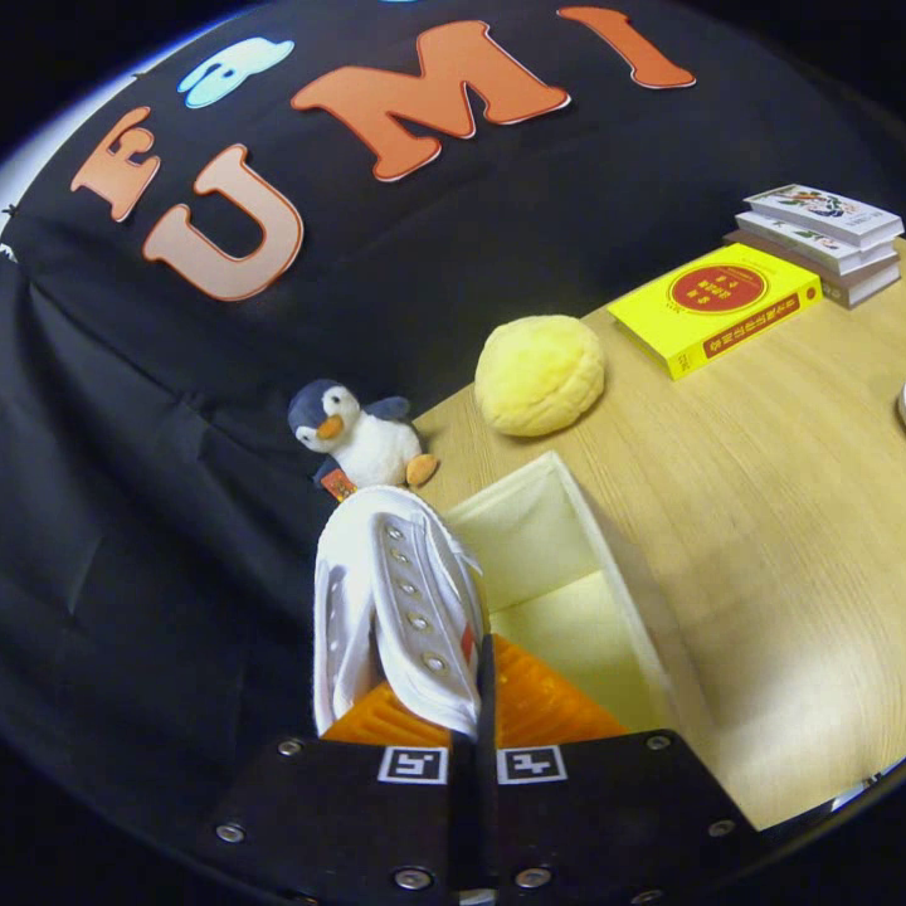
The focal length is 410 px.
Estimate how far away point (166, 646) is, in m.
0.55
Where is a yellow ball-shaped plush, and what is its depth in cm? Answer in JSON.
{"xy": [539, 373], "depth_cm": 41.9}
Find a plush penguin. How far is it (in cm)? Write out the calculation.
Location: (360, 436)
Opposite edges: (293, 434), (414, 434)
Size in pixels = 414 - 293 = 121 px
Actual size ≈ 16.6 cm
Depth = focal length · actual size / size in pixels = 410 · 16.6 / 121 = 56.2 cm
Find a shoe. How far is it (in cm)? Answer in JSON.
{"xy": [393, 583], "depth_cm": 13.0}
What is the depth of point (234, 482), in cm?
84.1
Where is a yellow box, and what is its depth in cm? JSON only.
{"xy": [735, 291], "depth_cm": 38.7}
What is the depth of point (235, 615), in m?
0.75
